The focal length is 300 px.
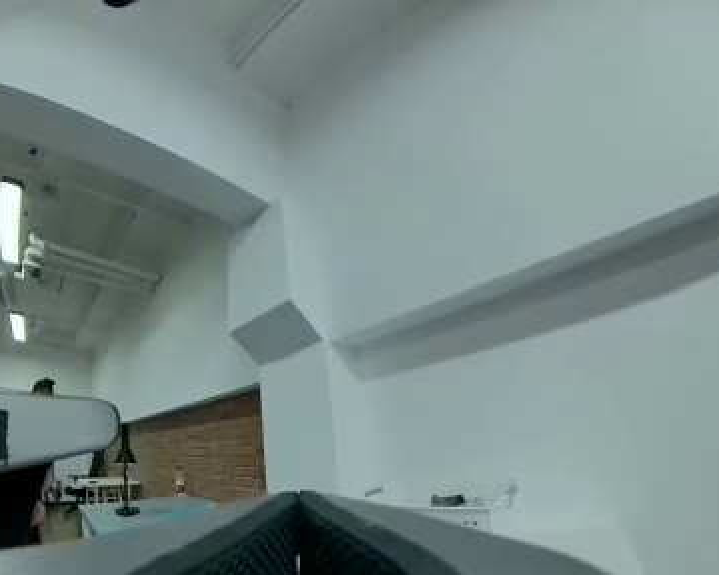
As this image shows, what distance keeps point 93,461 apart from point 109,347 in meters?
1.900

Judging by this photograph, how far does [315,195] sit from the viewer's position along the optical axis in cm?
142.8

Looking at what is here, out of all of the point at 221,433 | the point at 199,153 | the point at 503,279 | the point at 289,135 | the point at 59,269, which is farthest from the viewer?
the point at 59,269

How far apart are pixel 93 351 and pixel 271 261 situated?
228.59 inches

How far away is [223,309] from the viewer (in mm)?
1749

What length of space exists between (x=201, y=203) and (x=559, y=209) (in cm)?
130.0

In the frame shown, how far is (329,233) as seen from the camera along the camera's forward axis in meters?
1.289

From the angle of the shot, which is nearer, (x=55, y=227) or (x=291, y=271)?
(x=291, y=271)

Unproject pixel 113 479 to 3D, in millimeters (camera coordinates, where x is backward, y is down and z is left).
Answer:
(-2075, 1927, 2513)

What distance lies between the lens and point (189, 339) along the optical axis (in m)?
1.918

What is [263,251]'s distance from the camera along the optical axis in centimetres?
123.3

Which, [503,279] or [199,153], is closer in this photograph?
[503,279]

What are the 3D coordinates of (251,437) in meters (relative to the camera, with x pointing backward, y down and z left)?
(-1.426, 0.804, 0.570)

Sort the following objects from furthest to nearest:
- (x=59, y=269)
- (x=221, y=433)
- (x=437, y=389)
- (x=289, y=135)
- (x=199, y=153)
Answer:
1. (x=59, y=269)
2. (x=289, y=135)
3. (x=221, y=433)
4. (x=199, y=153)
5. (x=437, y=389)

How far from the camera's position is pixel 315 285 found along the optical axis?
1.187 m

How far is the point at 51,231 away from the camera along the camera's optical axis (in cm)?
218.3

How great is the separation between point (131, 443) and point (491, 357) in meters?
3.622

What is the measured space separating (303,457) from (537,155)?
4.115 feet

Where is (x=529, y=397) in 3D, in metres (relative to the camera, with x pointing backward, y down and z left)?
(-0.816, 0.299, -0.507)

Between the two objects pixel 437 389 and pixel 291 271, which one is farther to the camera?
pixel 291 271

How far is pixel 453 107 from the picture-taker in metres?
1.117

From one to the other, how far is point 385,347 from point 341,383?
218 mm

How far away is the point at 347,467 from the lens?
0.902 m
